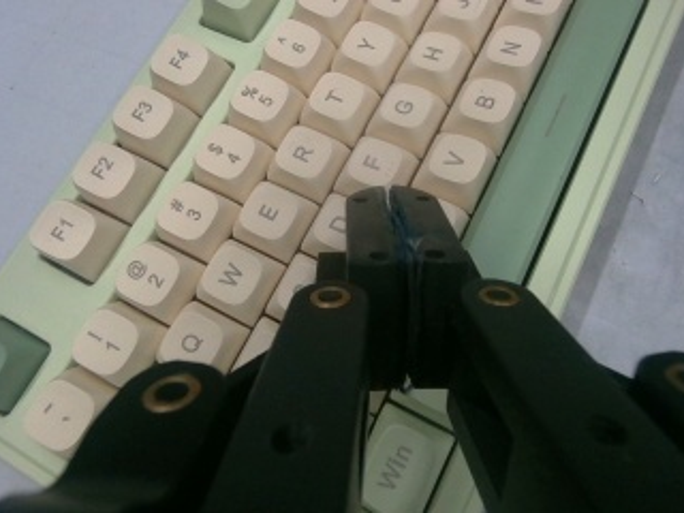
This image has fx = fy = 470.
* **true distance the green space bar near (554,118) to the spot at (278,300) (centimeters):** 8.4
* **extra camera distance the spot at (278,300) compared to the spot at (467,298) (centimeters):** 3.9
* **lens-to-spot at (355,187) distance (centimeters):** 12.1
